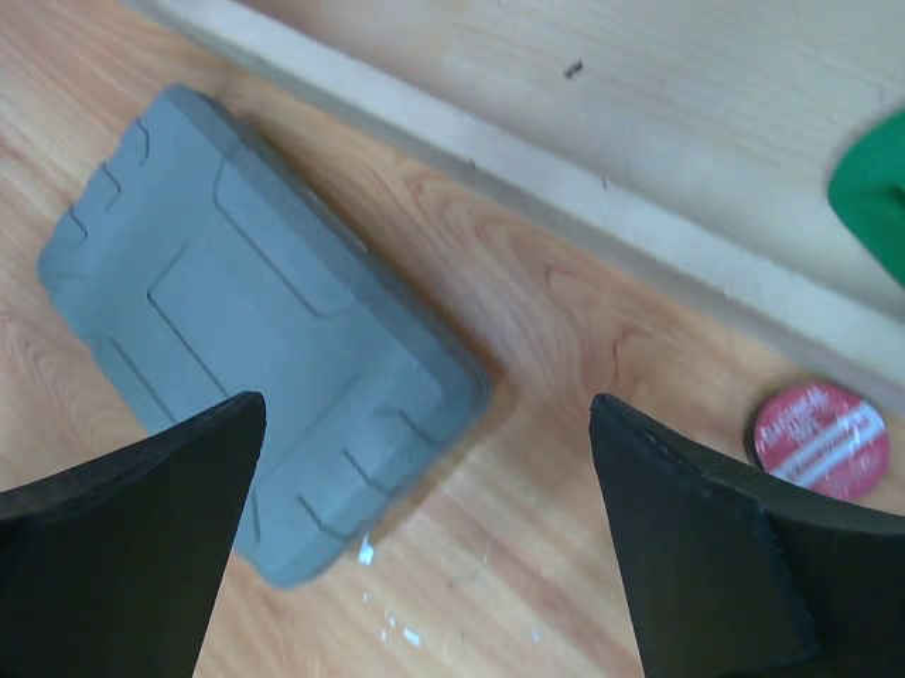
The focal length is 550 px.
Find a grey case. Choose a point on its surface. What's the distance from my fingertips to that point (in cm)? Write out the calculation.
Where the fingertips would meet: at (424, 407), depth ≈ 14.9 cm
Grey case: at (208, 281), depth ≈ 22.2 cm
Forward = object depth - fingertip depth = 22.2 - 14.9 = 7.3 cm
Right of the fingertips ≈ -9.1 cm
Down from the fingertips ≈ -4.1 cm
Straight-line distance = √(forward² + right² + down²) = √(7.3² + (-9.1)² + (-4.1)²) = 12.4 cm
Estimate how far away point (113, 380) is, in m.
0.23
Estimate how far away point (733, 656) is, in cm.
7.7
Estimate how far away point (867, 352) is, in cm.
15.3
